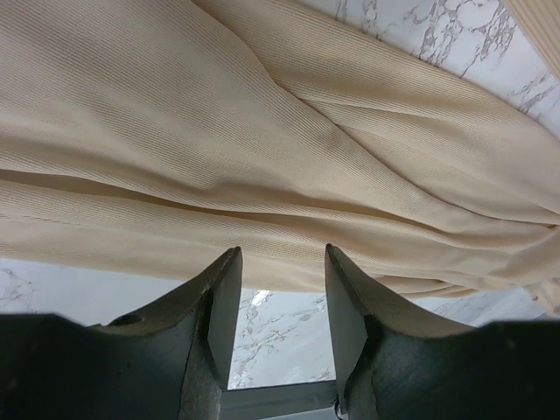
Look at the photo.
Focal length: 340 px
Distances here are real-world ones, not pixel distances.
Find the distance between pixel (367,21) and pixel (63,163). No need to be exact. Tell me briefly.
Looks like 16 centimeters.

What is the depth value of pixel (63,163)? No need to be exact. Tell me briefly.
16 centimeters from the camera.

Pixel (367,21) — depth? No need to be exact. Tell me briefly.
It's 16 centimeters away.

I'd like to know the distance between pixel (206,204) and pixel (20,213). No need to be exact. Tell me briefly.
Straight line: 9 centimeters.

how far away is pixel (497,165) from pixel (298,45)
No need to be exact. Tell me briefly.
Estimated: 20 centimeters.

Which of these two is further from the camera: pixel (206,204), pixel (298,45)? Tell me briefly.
Pixel (206,204), it's more distant.

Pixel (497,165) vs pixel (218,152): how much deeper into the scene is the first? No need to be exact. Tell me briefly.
Just about 8 centimeters.

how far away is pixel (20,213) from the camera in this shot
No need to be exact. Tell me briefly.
17 centimeters, roughly.

